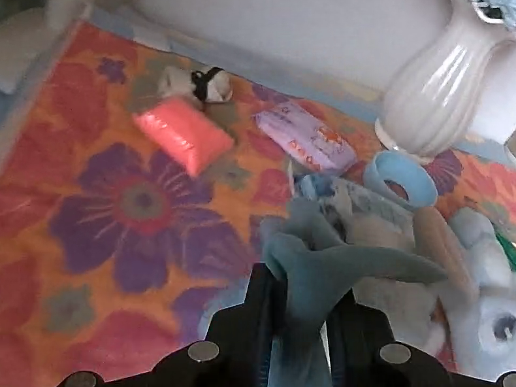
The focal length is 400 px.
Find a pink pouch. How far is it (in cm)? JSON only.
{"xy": [179, 129], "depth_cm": 25.8}
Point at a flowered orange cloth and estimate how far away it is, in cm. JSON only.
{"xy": [93, 259], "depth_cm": 19.0}
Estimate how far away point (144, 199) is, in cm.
23.3
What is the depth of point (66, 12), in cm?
29.4
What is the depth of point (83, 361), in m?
0.150
